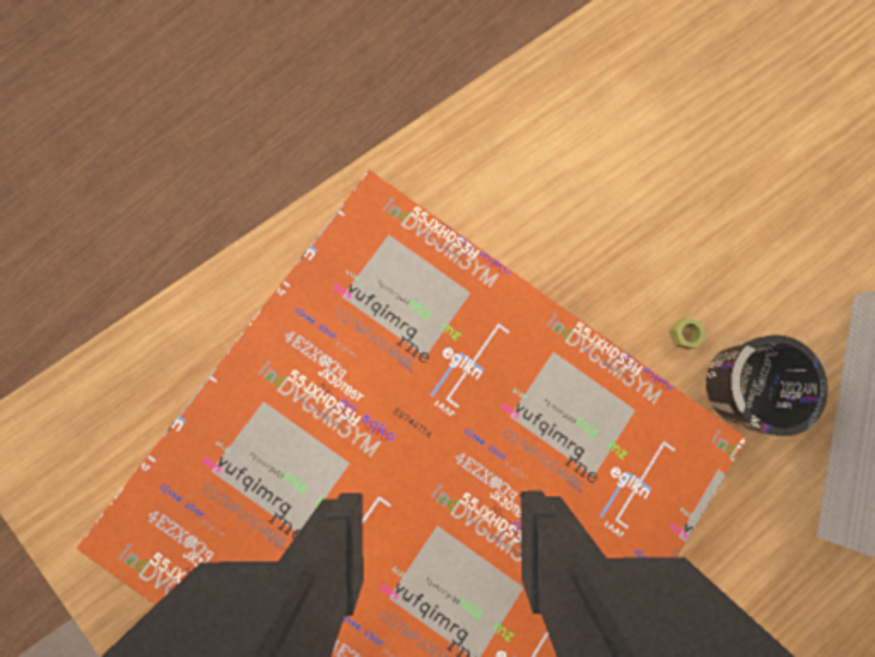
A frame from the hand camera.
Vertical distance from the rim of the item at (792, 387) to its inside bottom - 0.8 inches
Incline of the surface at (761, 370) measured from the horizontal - 0°
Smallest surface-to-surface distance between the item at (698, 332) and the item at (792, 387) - 0.4 inches
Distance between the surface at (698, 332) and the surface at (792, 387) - 1.9 inches
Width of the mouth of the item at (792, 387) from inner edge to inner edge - 1.4 inches
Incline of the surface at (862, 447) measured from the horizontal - 90°
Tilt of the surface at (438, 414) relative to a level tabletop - 0°
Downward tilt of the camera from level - 82°
